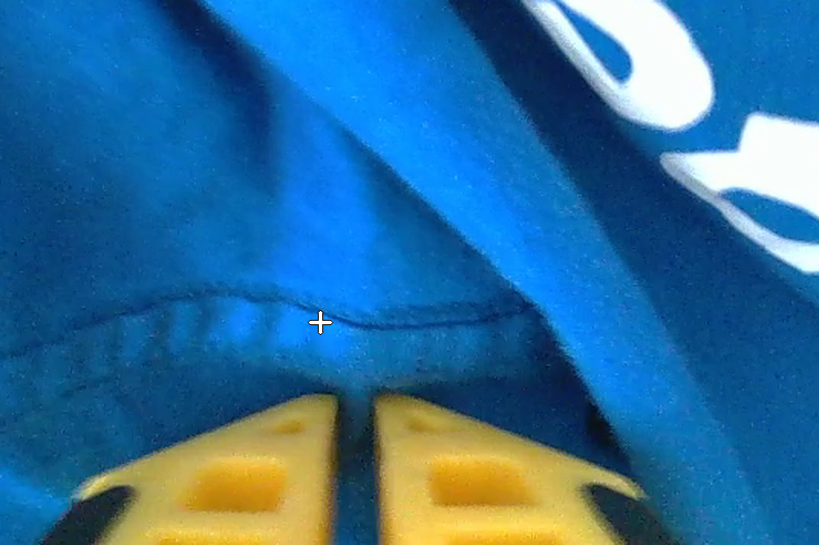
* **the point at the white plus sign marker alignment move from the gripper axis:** left 0.01 metres, up 0.02 metres
